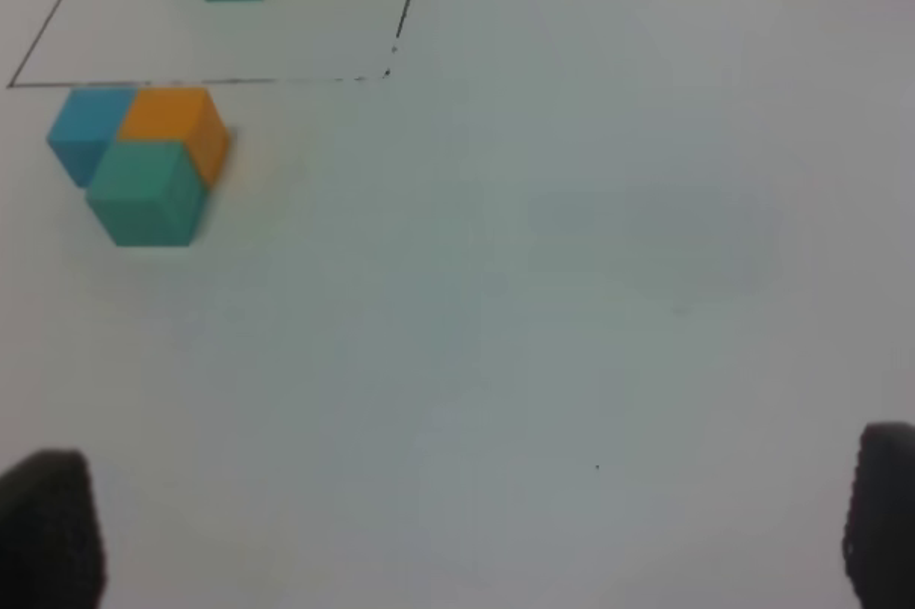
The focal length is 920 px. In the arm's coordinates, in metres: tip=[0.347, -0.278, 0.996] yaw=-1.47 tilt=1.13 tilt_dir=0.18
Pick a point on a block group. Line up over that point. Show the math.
Block group: at (145, 192)
Where the gripper would land: below the picture
Gap right in the picture ≈ -0.168 m
Gap up in the picture ≈ 0.271 m
Picture right, in the arm's axes = (cos(yaw), sin(yaw)) = (cos(-1.47), sin(-1.47)) = (0.101, -0.995)
Picture up, in the arm's axes = (-sin(yaw), cos(yaw)) = (0.995, 0.101)
Move = gap right × picture right + gap up × picture up = -0.168 × (0.101, -0.995) + 0.271 × (0.995, 0.101) = (0.253, 0.195) m
Goal = tip + move = (0.347, -0.278) + (0.253, 0.195) = (0.600, -0.083) m
Length of the move = √(0.253² + 0.195²) = 0.319 m
Lined up before moving (within 0.02 m)? 0.319 ≥ 0.02, so no
